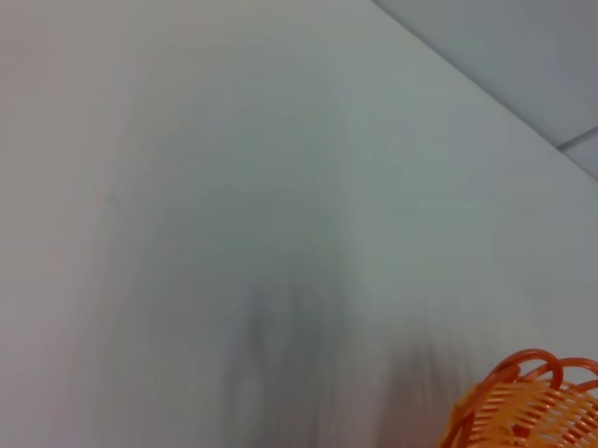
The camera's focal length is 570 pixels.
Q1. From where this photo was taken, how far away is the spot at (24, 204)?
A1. 15.9 cm.

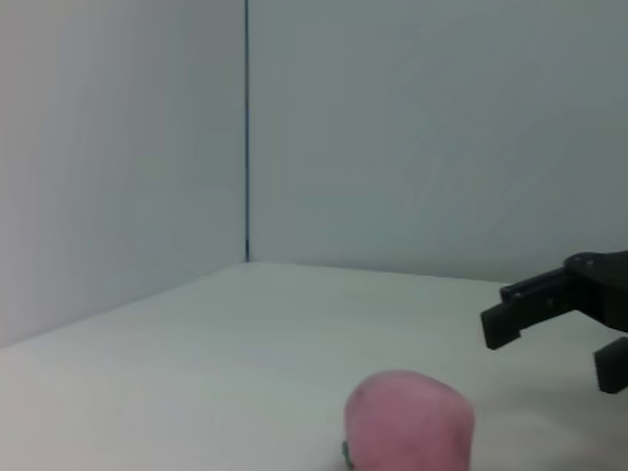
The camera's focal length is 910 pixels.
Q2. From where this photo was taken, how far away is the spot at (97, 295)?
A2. 67.4 cm.

